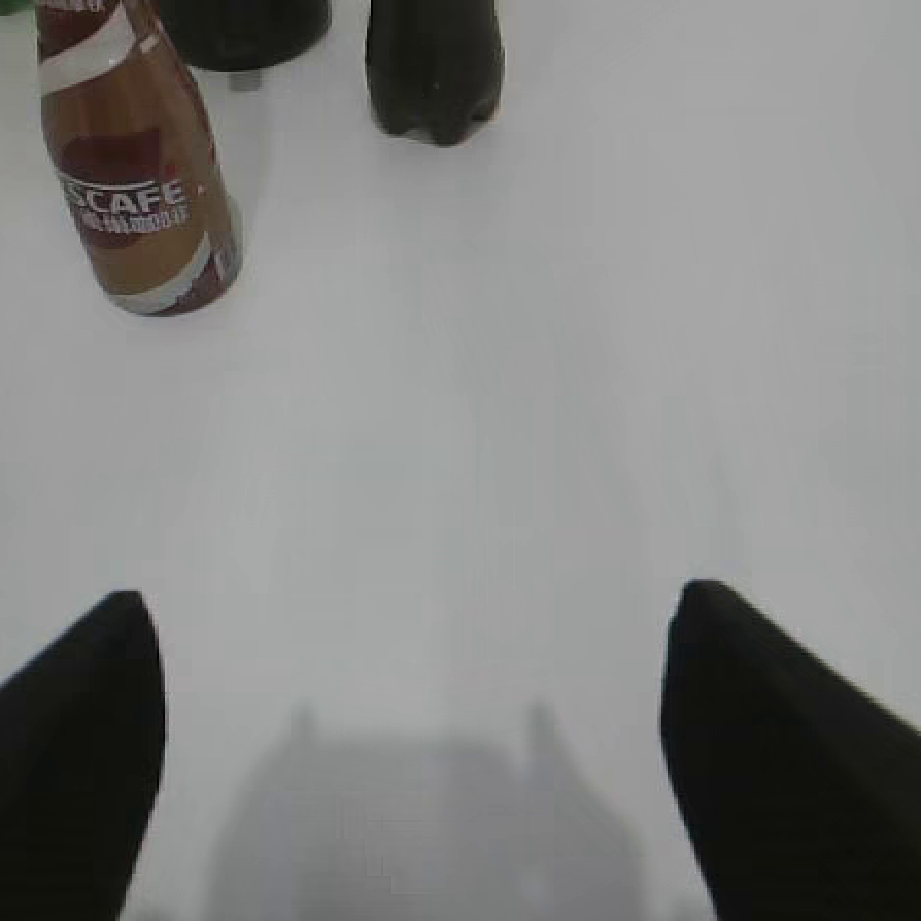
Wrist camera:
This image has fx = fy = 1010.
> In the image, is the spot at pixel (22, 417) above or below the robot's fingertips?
In the image, the spot at pixel (22, 417) is above the robot's fingertips.
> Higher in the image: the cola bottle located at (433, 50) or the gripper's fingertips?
The cola bottle located at (433, 50) is higher in the image.
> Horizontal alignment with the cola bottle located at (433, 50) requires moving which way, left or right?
The answer is right.
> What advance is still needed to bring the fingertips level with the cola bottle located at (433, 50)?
Around 12 in to go.
